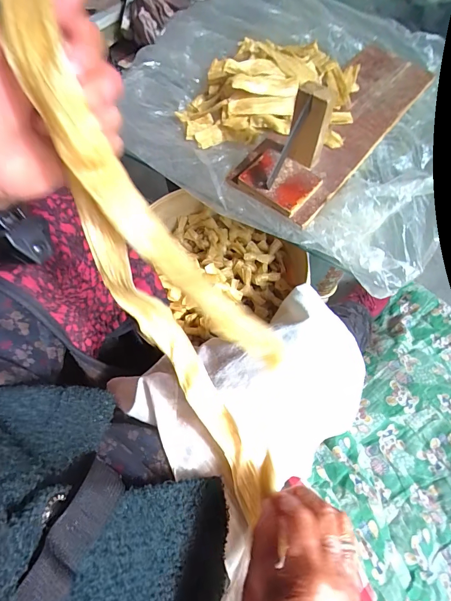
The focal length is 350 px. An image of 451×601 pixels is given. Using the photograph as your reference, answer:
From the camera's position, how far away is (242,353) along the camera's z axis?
1.291ft

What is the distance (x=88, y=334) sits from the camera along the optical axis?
1.529 feet

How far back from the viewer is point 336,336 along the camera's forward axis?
471mm

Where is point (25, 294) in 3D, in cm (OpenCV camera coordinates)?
(-21.4, -0.6, 37.0)

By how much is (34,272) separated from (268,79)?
0.381 m

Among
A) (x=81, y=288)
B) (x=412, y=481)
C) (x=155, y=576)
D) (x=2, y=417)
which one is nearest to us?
(x=155, y=576)

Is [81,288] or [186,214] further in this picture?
[186,214]

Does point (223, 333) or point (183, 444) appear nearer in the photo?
point (223, 333)

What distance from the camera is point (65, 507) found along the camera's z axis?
22.7cm

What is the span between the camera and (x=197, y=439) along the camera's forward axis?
0.317m

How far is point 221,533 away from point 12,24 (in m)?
0.352

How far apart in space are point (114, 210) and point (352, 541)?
0.271 m

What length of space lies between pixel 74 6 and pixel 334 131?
35.6cm

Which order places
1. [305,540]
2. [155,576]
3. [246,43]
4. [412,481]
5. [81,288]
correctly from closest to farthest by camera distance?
[305,540] → [155,576] → [81,288] → [246,43] → [412,481]

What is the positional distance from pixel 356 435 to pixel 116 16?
4.794 ft

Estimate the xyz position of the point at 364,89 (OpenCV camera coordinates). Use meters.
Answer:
(0.198, -0.300, 0.490)

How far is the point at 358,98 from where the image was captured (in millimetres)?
486

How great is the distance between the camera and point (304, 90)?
1.188ft

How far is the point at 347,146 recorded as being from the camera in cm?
44.7

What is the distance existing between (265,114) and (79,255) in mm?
306

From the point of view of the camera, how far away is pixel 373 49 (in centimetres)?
52.5

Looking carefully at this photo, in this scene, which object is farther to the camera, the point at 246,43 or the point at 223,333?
the point at 246,43

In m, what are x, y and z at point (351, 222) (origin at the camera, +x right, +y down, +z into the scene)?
(0.144, -0.089, 0.395)
